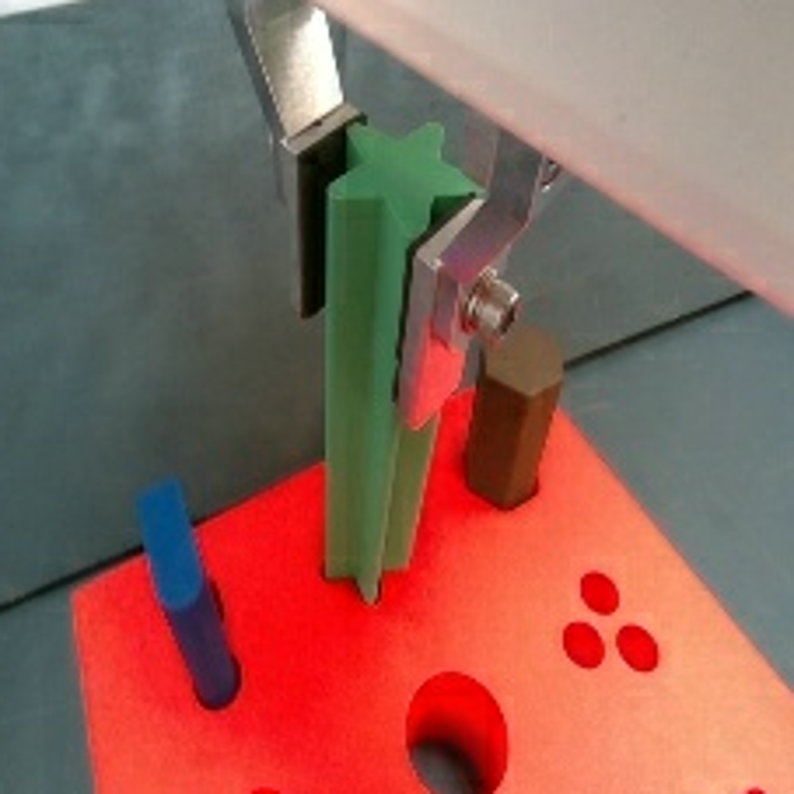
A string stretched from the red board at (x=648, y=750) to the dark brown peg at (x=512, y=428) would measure 0.10 metres.
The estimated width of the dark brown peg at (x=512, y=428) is 0.03 metres.
